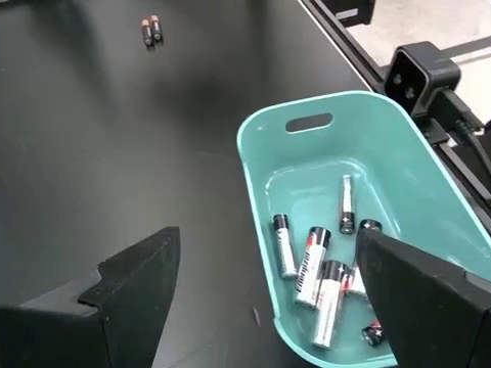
Figure out whether the teal tray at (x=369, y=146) lies left or right of the hand. Reply in plain English. -> The teal tray is positioned to the gripper's right.
How far to go forward till I'm level with the dark battery at (x=371, y=332)? Answer in millimetres. Reply in plain English. -> To be level with the dark battery at (x=371, y=332), the gripper must still advance 50mm.
Lateral shift needed to align the end effector with the lengthwise battery at (x=319, y=236)? Answer in millimetres. Reply in plain English. -> The sideways correction needed to align the end effector with the lengthwise battery at (x=319, y=236) is 41mm right.
Suppose you drive the end effector forward by 300mm. Would you still come up short of the teal tray? Answer yes or no. -> No
How far left/right must the TCP travel to sit in line with the dark battery at (x=371, y=332)? Answer in millimetres. Reply in plain English. -> The left-right offset of the dark battery at (x=371, y=332) with respect to the end effector is 64mm right.
Would moving the gripper 200mm in its pointing direction leave it still before the lengthwise battery at (x=319, y=236)? Answer yes or no. -> No
